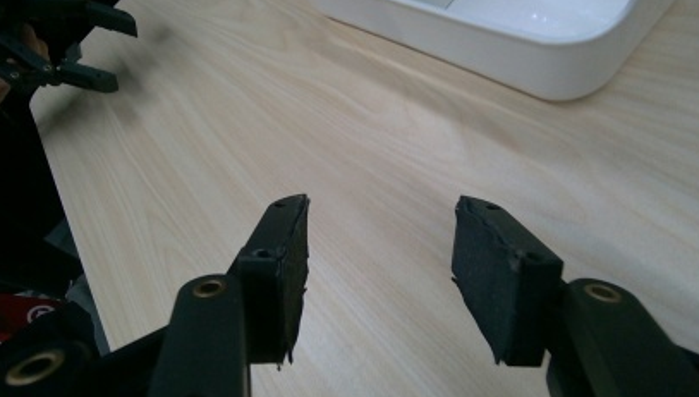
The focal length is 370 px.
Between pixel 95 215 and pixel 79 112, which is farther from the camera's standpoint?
pixel 79 112

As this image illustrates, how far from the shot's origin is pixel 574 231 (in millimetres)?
159

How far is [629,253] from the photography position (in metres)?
0.148

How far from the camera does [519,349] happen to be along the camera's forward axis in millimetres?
73

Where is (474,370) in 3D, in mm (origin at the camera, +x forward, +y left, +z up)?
(154, -52, -71)

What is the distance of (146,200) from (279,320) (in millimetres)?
267

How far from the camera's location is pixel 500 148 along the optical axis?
7.36 inches

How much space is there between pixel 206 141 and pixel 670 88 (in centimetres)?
28.2

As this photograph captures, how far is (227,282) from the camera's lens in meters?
0.069

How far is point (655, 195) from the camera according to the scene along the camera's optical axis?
15.2cm

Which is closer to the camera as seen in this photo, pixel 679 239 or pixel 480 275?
pixel 480 275

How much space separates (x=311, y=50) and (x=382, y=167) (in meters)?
0.125

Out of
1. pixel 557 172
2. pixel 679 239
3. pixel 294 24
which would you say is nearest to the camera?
pixel 679 239

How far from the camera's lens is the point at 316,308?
0.639 feet

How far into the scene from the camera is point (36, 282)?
496 mm

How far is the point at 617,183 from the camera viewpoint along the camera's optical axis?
0.521 feet

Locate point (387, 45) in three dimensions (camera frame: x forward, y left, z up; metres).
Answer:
(0.248, -0.025, 0.102)

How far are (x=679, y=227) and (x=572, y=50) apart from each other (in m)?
0.080

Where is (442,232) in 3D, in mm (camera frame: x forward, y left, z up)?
(183, -45, -17)

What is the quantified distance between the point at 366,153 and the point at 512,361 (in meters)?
0.159

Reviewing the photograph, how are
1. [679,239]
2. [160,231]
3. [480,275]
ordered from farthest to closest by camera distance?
1. [160,231]
2. [679,239]
3. [480,275]

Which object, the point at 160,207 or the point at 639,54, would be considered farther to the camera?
the point at 160,207

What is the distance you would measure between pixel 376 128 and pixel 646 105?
130mm
